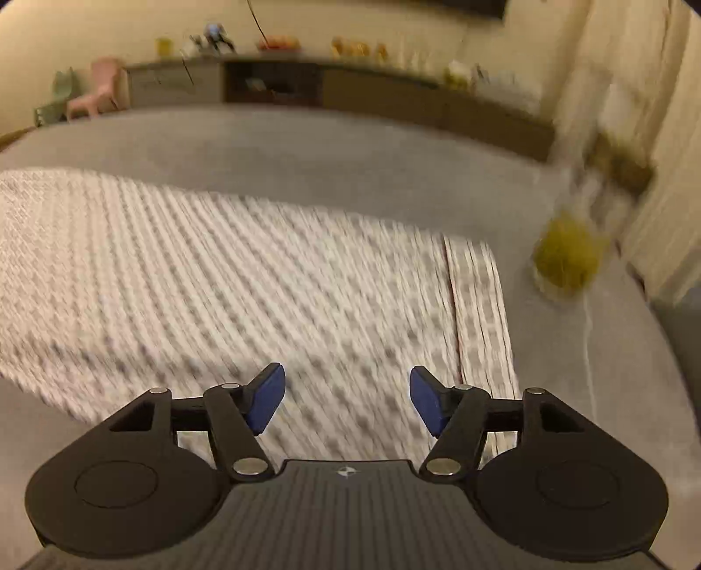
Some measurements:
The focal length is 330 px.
<question>Looking at this photo, what's the depth of point (469, 110)? Round it.</question>
<answer>~1.4 m</answer>
<question>Point (444, 114) to point (428, 52), how far? Round it.</question>
<answer>~0.4 m</answer>
<question>Point (592, 291) vs point (444, 114), which is nearer the lens?</question>
<answer>point (592, 291)</answer>
<question>If I'm looking through this camera, how far away is point (147, 57)? Round it.</question>
<answer>~1.5 m</answer>
